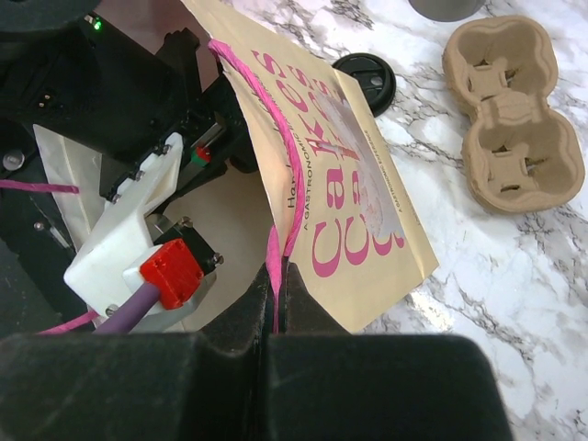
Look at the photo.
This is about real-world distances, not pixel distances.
| line length point (43, 267) to point (198, 123) | 41.3 centimetres. |
| camera proximity point (559, 144) vs point (43, 267) | Point (559, 144). |
| point (361, 225) distance to camera | 20.0 centimetres. |
| lens-to-point (21, 99) distance | 14.0 centimetres. |
| point (198, 123)/point (559, 153) closer to camera | Point (198, 123). |
